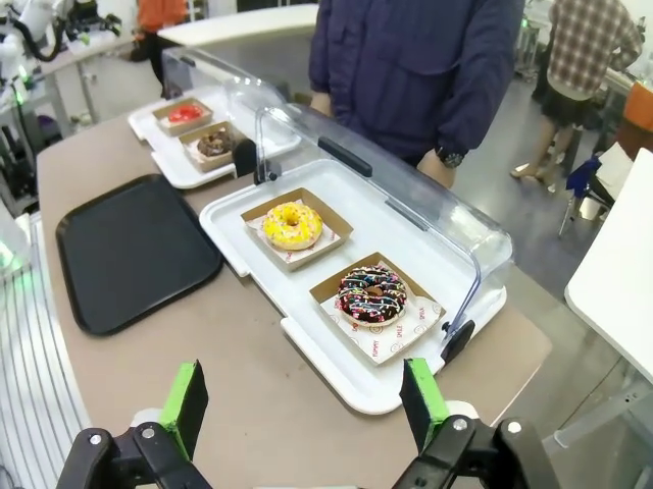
**Question:** What distance is the spot at (442,75) from the camera at? A rough figure will do.
**Answer:** 681 millimeters

**Question:** Order the spot at (123,60) and the spot at (230,237) by distance to the camera: which is closest?
**Answer:** the spot at (230,237)

**Question:** Say how far the spot at (442,75) is from the spot at (123,60). A rough figure will do.
**Answer:** 5233 millimeters

**Question:** Does the spot at (118,399) fall at a range of less than 190 millimeters from the camera?
**Answer:** no

**Question:** From the spot at (118,399), how far is the spot at (106,63)? A rough figure will do.
**Answer:** 5574 millimeters

**Question:** Give me the direct distance from the spot at (562,415) to the spot at (230,237). A rough figure will do.
**Answer:** 1401 millimeters

**Question:** The spot at (562,415) and the spot at (106,63): how much farther off is the second one? A rough figure will do.
**Answer:** 3004 millimeters

